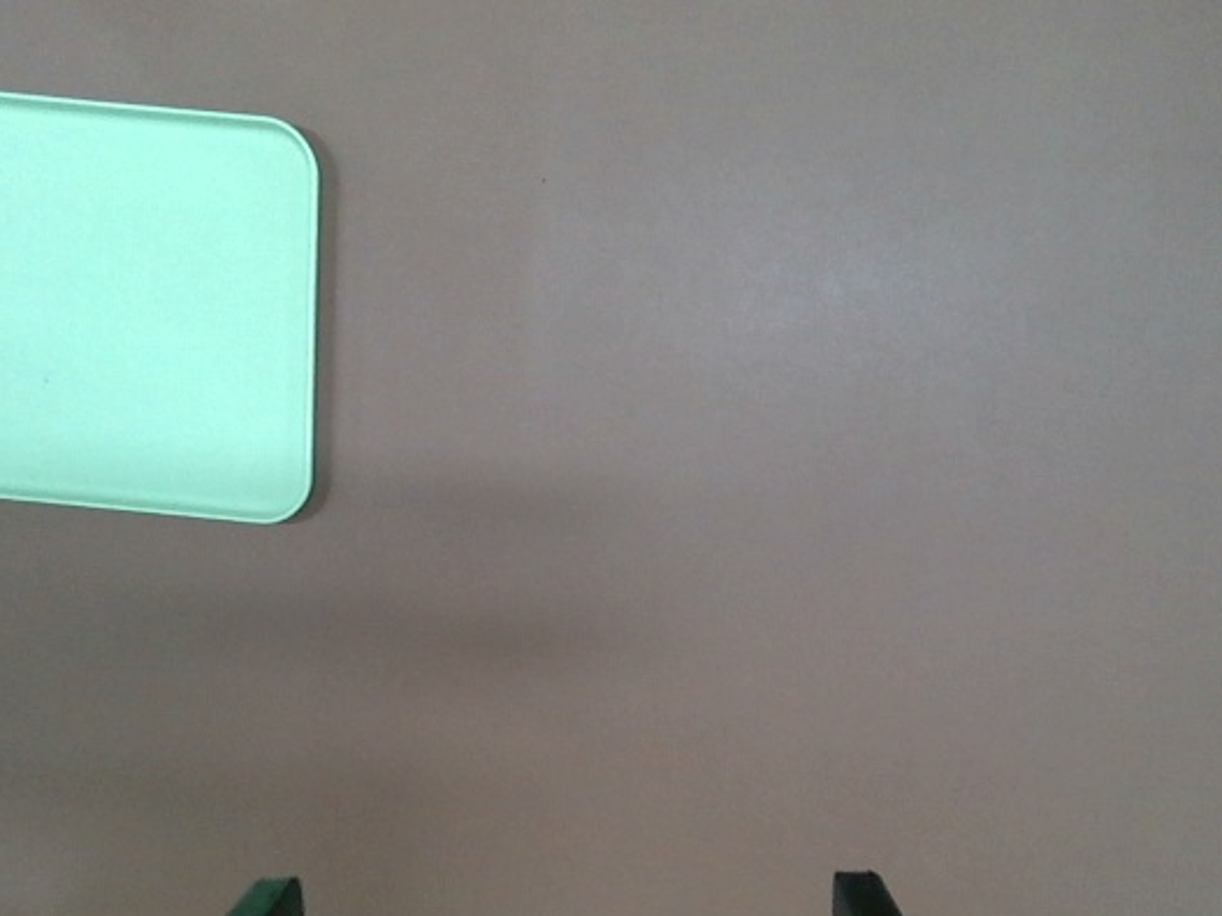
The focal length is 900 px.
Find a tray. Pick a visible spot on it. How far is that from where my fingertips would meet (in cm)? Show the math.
Where the fingertips would meet: pixel (570, 886), depth ≈ 16.4 cm
Tray: pixel (100, 265), depth ≈ 59.9 cm
Forward = object depth - fingertip depth = 59.9 - 16.4 = 43.5 cm
Right of the fingertips ≈ -34.5 cm
Down from the fingertips ≈ -25.8 cm
Total distance = √(forward² + right² + down²) = √(43.5² + (-34.5)² + (-25.8)²) = 61.2 cm
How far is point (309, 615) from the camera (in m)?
0.64
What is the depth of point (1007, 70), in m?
0.55
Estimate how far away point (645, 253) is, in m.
0.58
